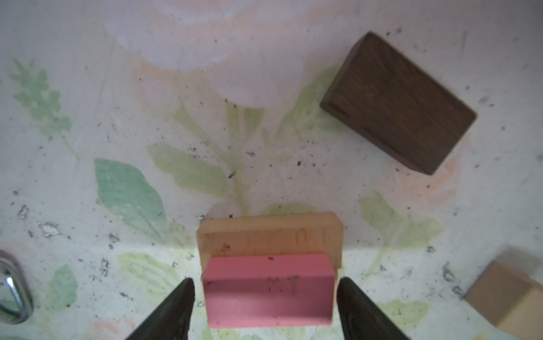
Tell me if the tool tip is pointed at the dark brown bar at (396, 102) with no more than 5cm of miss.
No
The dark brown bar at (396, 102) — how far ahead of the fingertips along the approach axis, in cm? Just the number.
2.3
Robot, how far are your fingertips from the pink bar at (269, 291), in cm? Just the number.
0.8
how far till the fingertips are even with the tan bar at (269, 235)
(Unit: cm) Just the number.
1.3
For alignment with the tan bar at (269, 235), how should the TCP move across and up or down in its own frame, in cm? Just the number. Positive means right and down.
[0.3, -2.0]
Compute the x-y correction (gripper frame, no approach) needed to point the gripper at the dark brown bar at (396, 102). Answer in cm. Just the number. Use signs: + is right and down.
[5.6, -7.9]
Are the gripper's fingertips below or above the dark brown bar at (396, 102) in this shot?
Below
